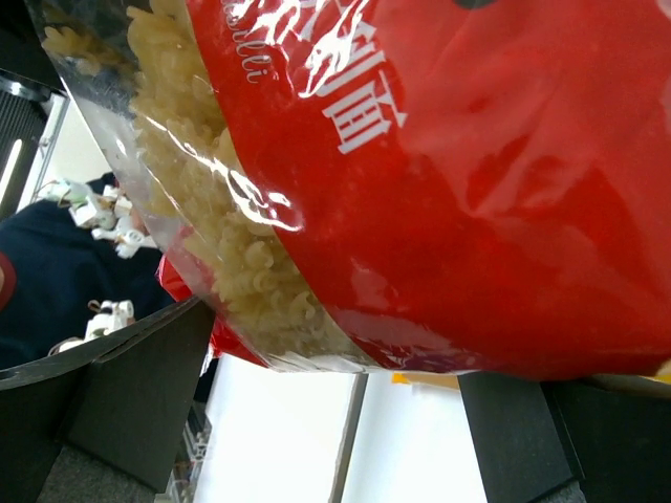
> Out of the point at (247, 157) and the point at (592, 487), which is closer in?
point at (592, 487)
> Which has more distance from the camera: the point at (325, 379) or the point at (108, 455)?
point at (325, 379)
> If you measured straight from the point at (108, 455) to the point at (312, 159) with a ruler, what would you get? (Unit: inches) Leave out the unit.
3
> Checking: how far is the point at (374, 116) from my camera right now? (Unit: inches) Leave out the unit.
3
